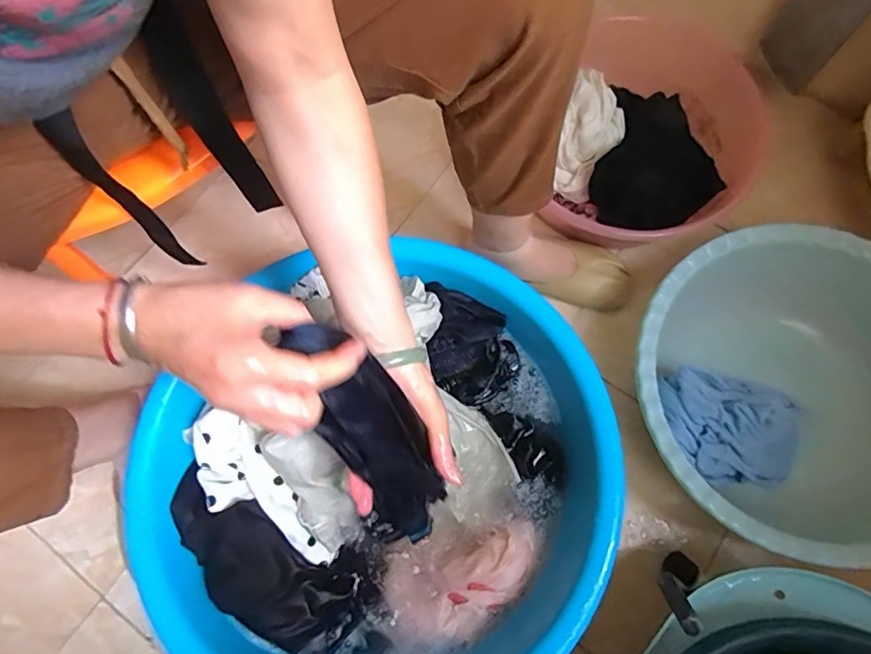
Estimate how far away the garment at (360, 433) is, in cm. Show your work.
Endpoints: (283, 329), (431, 532)
Real size ≈ 20.2 cm
Size in the image = √((431 - 283)² + (532 - 329)²) = 251 px
Focal length ≈ 510 px
Distance = focal length × real size / size in the image = 510 × 20.2 / 251 = 41.0 cm
